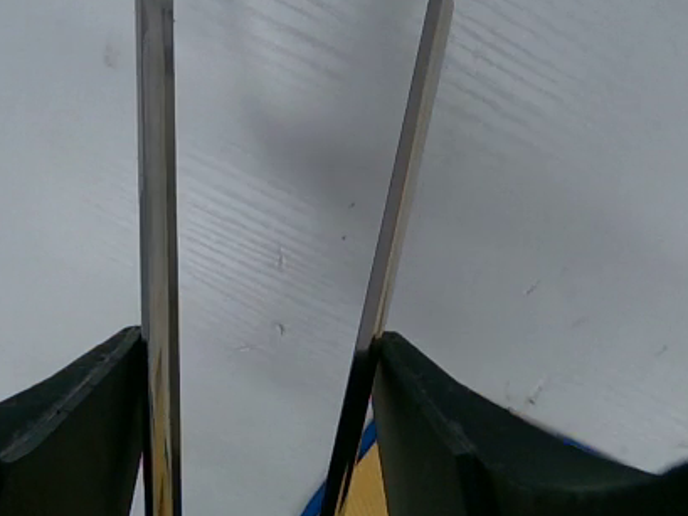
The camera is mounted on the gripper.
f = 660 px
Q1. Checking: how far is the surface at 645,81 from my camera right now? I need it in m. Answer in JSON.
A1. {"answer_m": 0.210}

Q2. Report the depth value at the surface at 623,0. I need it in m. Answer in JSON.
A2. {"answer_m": 0.202}

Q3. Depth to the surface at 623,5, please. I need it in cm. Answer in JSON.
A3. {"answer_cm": 20.3}

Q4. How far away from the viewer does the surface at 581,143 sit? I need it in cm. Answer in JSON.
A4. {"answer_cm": 21.7}

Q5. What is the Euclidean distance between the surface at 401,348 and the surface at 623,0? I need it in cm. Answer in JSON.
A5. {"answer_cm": 13.8}

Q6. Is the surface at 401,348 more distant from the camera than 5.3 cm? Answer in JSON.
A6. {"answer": true}

